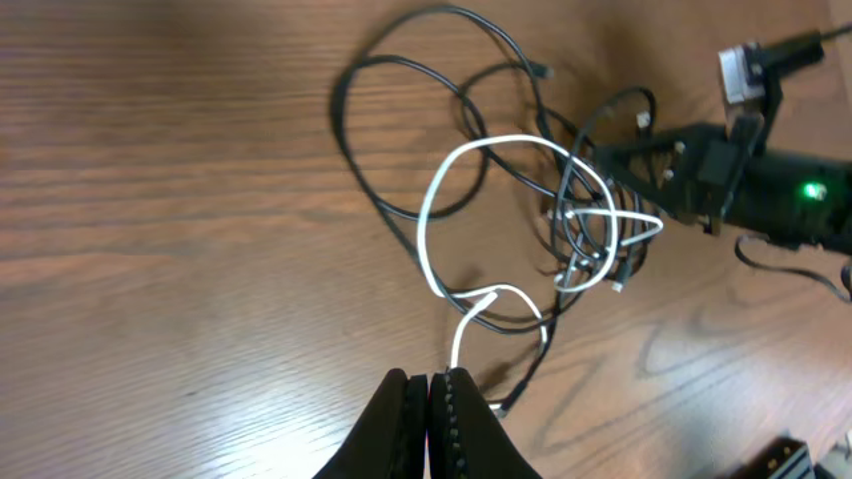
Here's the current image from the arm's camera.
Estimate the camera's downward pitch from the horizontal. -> 64°
